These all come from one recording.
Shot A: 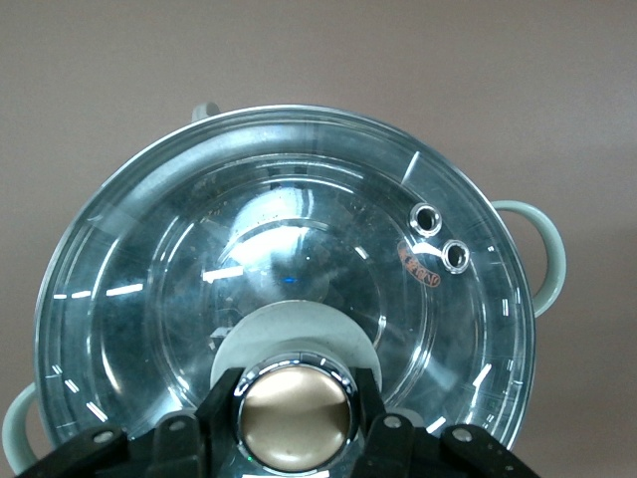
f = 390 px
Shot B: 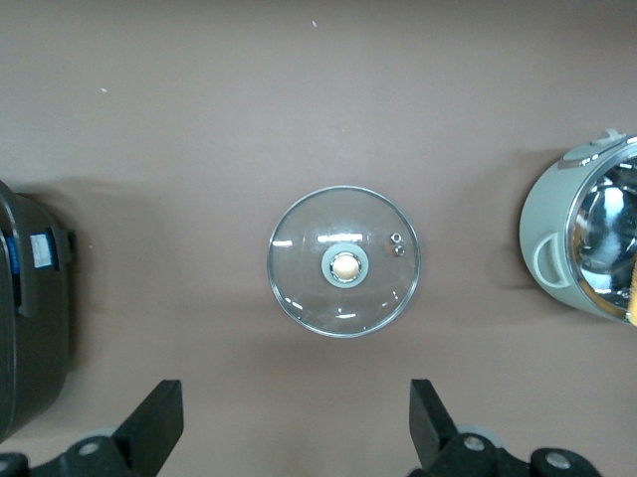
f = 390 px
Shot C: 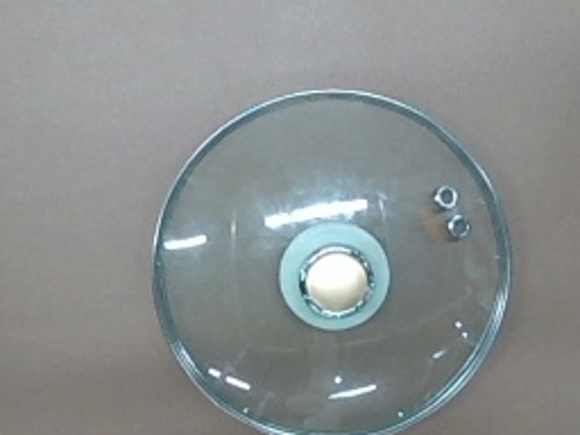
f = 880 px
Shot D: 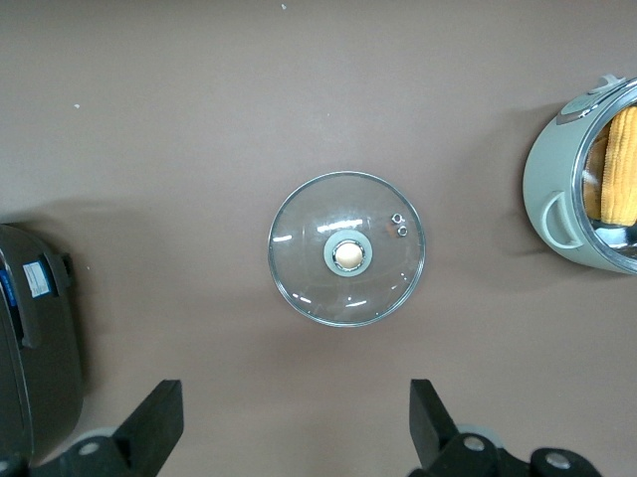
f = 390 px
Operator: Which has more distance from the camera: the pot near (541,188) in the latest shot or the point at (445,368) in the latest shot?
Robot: The point at (445,368) in the latest shot is the more distant one.
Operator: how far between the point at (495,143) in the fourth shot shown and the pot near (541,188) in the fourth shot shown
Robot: That's roughly 0.102 m.
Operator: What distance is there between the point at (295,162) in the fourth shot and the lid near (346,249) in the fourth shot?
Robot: The distance is about 0.150 m.
